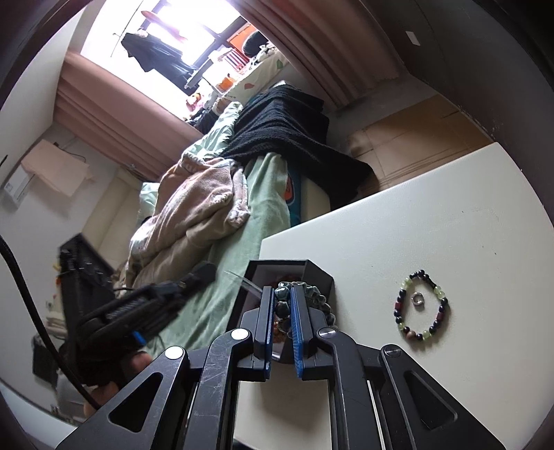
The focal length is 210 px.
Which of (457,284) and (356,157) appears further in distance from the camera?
(356,157)

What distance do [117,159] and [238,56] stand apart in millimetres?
1667

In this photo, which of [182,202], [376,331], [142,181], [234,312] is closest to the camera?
[376,331]

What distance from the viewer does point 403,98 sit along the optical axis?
0.917 metres

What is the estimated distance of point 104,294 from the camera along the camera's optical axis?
0.138 m

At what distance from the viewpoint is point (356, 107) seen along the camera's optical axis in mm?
1190

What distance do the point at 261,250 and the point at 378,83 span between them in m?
1.479

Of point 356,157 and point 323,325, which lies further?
point 356,157

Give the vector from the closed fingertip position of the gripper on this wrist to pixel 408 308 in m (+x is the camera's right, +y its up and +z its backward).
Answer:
(0.127, -0.034, -0.048)

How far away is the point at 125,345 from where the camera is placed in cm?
13.2

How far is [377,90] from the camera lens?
111.0 centimetres

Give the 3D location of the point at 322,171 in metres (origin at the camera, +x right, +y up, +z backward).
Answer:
(0.147, 0.234, -0.714)

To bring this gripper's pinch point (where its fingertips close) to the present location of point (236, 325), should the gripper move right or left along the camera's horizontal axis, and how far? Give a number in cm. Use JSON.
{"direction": "left", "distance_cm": 5.9}

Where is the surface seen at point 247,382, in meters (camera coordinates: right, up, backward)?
(-0.048, -0.209, -0.255)

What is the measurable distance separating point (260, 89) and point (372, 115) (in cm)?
82.1

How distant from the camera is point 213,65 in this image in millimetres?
1199

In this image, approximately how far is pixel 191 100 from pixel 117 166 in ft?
3.791

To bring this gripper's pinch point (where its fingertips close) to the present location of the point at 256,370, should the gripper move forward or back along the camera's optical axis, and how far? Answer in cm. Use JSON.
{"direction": "back", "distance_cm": 6.3}

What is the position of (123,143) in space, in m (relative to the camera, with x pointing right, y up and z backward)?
(-1.573, 0.945, -1.554)

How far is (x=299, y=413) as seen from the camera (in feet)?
0.609

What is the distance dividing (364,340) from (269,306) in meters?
0.149

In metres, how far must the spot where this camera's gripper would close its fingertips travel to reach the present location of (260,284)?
0.174

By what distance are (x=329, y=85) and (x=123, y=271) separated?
191.1 centimetres

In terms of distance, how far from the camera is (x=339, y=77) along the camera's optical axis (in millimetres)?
1065

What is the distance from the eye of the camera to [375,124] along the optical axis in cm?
99.9

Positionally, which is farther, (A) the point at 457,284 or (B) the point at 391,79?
(B) the point at 391,79

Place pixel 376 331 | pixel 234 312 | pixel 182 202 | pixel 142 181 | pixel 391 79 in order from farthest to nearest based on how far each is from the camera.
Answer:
pixel 142 181, pixel 391 79, pixel 182 202, pixel 234 312, pixel 376 331
